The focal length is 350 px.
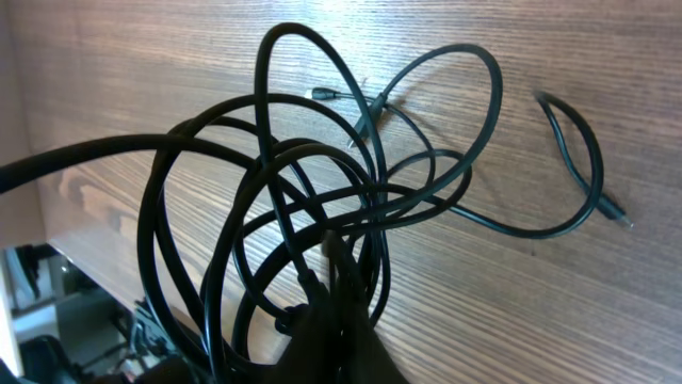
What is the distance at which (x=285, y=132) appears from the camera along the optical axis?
31.5 centimetres

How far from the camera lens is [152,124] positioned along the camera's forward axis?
0.429 metres

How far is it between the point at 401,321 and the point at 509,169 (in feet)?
0.499

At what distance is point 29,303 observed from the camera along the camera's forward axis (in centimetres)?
186.2

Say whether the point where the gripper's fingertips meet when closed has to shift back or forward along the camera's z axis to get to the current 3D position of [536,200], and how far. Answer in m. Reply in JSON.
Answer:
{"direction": "forward", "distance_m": 0.120}

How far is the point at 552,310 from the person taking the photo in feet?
0.731

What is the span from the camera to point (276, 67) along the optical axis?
1.000 ft

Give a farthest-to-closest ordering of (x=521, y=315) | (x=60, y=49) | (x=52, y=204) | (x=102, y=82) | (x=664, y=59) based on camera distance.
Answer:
(x=52, y=204) > (x=60, y=49) > (x=102, y=82) > (x=521, y=315) > (x=664, y=59)

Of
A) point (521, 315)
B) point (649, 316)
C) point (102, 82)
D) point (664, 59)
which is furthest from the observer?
point (102, 82)

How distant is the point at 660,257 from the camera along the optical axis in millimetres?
188

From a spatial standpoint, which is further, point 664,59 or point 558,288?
point 558,288

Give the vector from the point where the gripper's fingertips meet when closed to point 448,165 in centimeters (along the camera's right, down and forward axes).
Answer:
(7.7, -5.3, 14.6)

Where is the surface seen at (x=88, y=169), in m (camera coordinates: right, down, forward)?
(-0.403, -0.036, 0.555)

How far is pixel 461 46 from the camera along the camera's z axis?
0.220 meters

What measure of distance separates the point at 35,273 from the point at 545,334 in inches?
61.26

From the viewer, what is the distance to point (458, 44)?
0.221 meters

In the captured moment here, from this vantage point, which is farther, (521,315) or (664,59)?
(521,315)

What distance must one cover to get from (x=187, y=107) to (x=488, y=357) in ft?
1.239

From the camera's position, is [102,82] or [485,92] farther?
[102,82]

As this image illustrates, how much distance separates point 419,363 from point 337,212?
14.3 cm

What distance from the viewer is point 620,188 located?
191 millimetres

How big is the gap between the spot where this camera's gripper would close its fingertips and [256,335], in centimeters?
34.8

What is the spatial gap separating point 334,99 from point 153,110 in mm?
265

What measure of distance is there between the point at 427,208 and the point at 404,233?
0.030 m

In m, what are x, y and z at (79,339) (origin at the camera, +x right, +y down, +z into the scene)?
(-1.703, 0.978, 2.255)

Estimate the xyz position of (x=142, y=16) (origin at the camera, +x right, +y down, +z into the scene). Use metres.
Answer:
(-0.226, -0.203, 0.397)

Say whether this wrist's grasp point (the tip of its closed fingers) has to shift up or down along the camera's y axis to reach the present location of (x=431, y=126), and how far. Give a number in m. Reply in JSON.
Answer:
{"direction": "up", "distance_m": 0.080}
